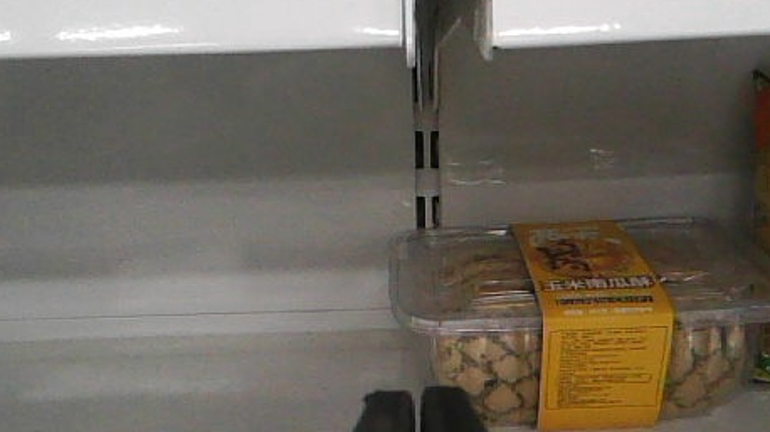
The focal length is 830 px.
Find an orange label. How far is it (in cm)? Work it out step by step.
Pixel: (604, 303)
Edges: (544, 329), (672, 312)
Apparent size = √((672 - 544)² + (329 - 312)²) = 129 px
Actual size ≈ 7.1 cm
Depth = focal length · actual size / apparent size = 830 · 7.1 / 129 = 45.7 cm
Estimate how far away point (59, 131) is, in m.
0.61
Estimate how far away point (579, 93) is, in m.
0.58
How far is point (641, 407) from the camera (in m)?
0.49
